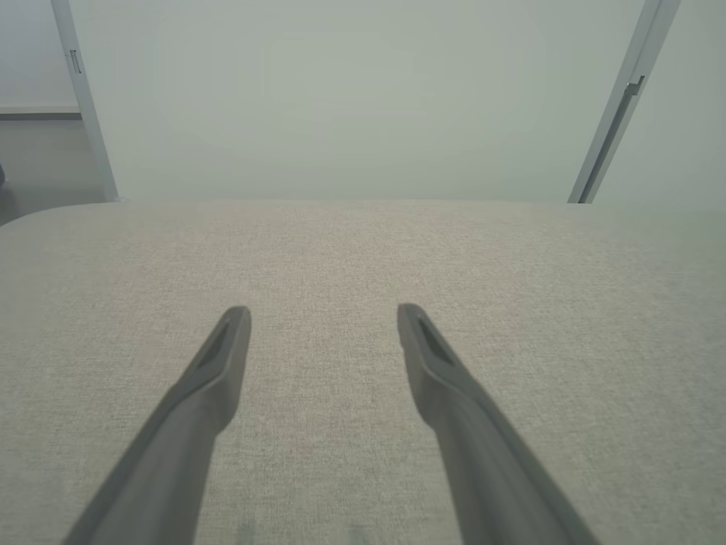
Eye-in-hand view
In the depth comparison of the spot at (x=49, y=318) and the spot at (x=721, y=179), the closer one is the spot at (x=49, y=318).
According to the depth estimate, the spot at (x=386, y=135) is 68 cm from the camera.
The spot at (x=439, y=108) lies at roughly 67 cm from the camera.
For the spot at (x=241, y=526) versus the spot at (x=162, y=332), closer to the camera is the spot at (x=241, y=526).
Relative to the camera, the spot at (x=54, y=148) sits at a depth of 172 cm.
